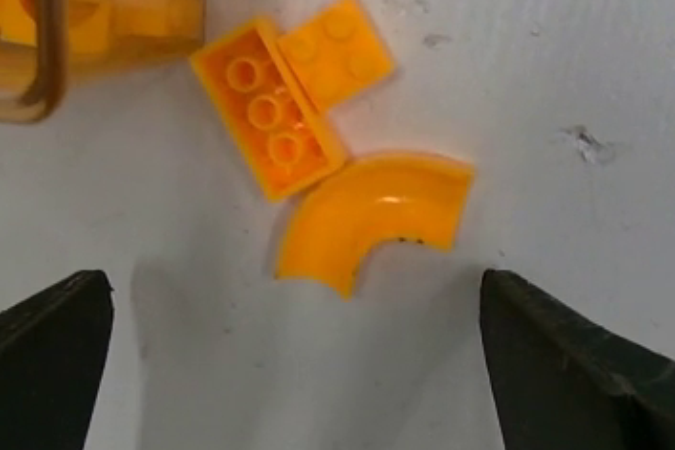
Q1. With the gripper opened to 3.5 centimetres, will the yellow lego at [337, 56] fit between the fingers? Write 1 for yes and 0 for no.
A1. 1

